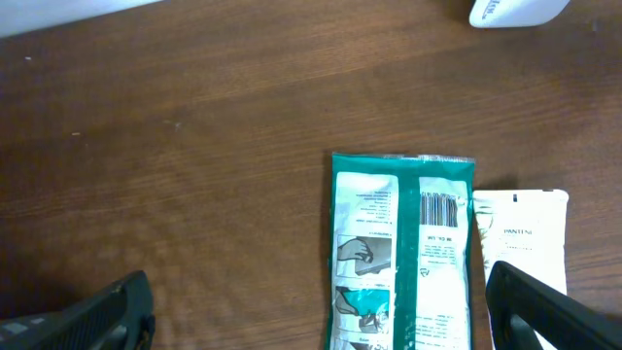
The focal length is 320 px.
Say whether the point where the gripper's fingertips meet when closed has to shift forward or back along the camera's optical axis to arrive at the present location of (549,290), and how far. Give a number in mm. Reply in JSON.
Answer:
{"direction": "back", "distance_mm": 24}

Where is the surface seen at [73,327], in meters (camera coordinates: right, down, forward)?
(-0.049, 0.031, 0.065)

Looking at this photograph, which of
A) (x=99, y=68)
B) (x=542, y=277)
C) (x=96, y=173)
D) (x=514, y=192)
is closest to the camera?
(x=542, y=277)

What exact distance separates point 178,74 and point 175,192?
0.143 m

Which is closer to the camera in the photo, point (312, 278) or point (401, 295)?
point (401, 295)

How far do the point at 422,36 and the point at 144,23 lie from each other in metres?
0.341

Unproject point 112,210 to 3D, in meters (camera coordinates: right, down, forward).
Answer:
(-0.224, 0.039, 0.352)

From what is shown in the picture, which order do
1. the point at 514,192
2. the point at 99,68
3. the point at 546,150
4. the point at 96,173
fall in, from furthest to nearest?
the point at 99,68 → the point at 96,173 → the point at 546,150 → the point at 514,192

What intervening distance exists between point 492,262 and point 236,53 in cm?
34.8

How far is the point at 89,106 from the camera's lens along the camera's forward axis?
38.0cm

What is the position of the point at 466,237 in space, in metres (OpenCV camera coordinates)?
(0.146, 0.059, 0.298)

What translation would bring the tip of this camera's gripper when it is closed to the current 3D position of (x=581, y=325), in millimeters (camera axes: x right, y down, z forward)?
(53, -5, -35)

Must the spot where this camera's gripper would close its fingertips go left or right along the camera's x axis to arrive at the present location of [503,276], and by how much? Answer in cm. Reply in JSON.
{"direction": "right", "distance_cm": 5.1}

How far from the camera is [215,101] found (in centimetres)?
36.6

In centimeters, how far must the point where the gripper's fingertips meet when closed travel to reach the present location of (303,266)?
23.3

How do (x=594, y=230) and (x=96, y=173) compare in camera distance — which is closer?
(x=594, y=230)

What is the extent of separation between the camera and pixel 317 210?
33.0cm

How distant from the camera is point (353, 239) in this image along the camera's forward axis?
0.995 ft

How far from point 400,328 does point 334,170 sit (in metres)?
0.161

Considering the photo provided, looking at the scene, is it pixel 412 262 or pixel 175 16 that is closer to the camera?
pixel 412 262

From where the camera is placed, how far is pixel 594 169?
1.022 feet

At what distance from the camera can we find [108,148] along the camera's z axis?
36.7 cm

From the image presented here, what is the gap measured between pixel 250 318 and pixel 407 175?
0.700 ft

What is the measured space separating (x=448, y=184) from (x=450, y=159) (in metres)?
0.028

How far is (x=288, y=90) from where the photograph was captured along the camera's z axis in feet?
1.179

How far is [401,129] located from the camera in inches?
13.31

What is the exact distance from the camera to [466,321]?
0.924ft
